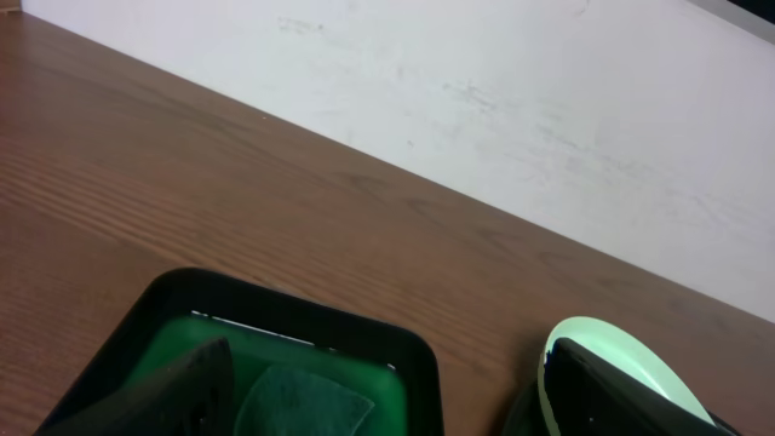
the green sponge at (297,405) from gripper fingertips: 5.9 in
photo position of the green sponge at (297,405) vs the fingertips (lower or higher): lower
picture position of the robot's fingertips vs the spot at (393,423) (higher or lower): higher
